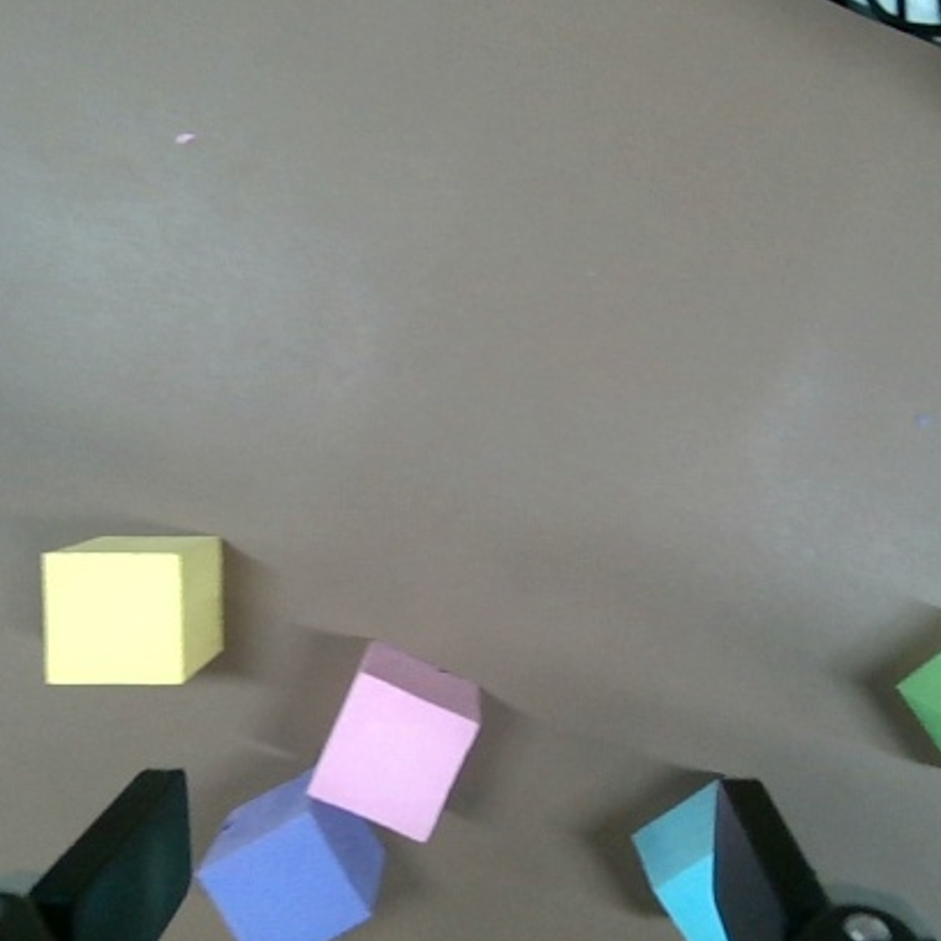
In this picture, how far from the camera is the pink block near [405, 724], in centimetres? Depth: 41.1 centimetres.
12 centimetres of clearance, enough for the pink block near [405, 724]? yes
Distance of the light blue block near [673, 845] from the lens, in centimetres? Depth: 44.8 centimetres.
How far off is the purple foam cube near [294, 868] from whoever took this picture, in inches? It's roughly 16.1 inches from the lens.
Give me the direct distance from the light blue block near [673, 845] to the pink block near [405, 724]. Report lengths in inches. They're about 6.0 inches apart.
